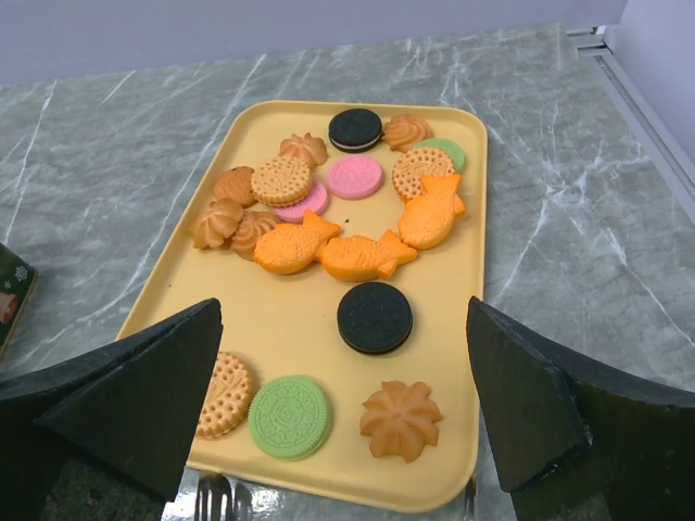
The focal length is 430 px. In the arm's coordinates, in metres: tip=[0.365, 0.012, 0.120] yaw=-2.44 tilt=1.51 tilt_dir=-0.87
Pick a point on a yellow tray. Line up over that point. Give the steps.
Yellow tray: pixel (280, 328)
Where the gripper would land: (367, 407)
Error right in the image: about -0.055 m
Error up in the image: about 0.052 m
Image right, in the arm's axes = (cos(yaw), sin(yaw)) = (cos(-2.44), sin(-2.44)) = (-0.764, -0.645)
Image up, in the arm's axes = (-sin(yaw), cos(yaw)) = (0.645, -0.764)
Move = error right * image right + error up * image up = -0.055 * (-0.764, -0.645) + 0.052 * (0.645, -0.764) = (0.076, -0.004) m
New position = tip + move = (0.365, 0.012) + (0.076, -0.004) = (0.441, 0.008) m
Distance to move = sqrt(0.076^2 + (-0.004)^2) = 0.076 m
Already lined up (within 0.02 m)? 0.076 >= 0.02, so no
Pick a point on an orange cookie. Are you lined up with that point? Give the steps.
Orange cookie: pixel (416, 163)
Where the gripper would land: (367, 407)
Error right in the image: about 0.041 m
Error up in the image: about 0.176 m
Image right, in the arm's axes = (cos(yaw), sin(yaw)) = (cos(-2.44), sin(-2.44)) = (-0.764, -0.645)
Image up, in the arm's axes = (-sin(yaw), cos(yaw)) = (0.645, -0.764)
Move = error right * image right + error up * image up = 0.041 * (-0.764, -0.645) + 0.176 * (0.645, -0.764) = (0.082, -0.161) m
New position = tip + move = (0.365, 0.012) + (0.082, -0.161) = (0.447, -0.149) m
Distance to move = sqrt(0.082^2 + (-0.161)^2) = 0.181 m
Lined up (within 0.02 m)? 0.181 >= 0.02, so no
